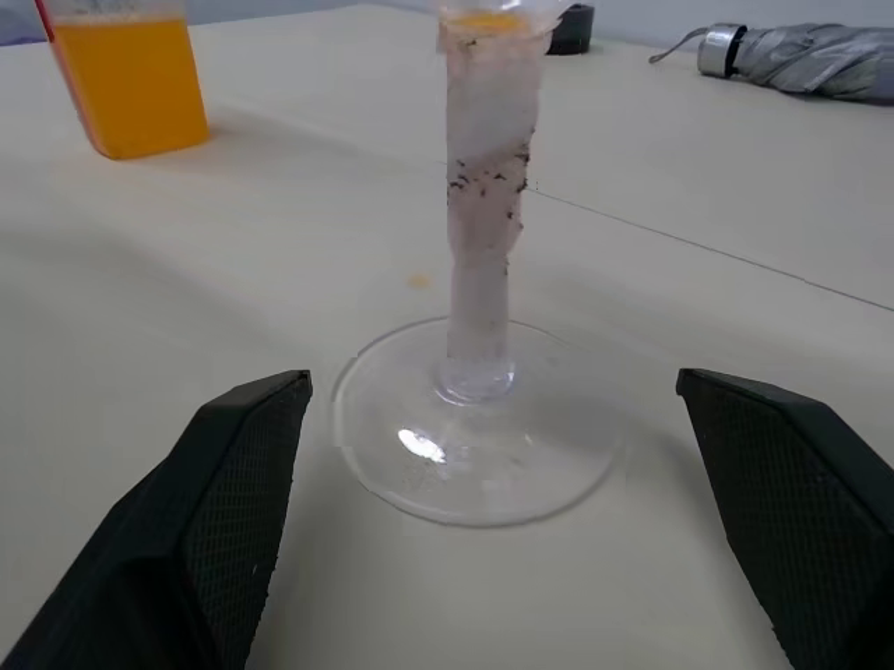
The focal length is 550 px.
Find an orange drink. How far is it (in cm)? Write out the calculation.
Pixel: (132, 78)
Edge pixels: (72, 92), (195, 66)
Size in pixels = √((195 − 72)² + (92 − 66)²) = 126 px
True size ≈ 5.8 cm
Distance from the camera = focal length × true size ÷ size in pixels = 550 × 5.8 ÷ 126 = 25.3 cm
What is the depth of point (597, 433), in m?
0.124
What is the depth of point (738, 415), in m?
0.083
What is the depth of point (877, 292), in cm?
17.7
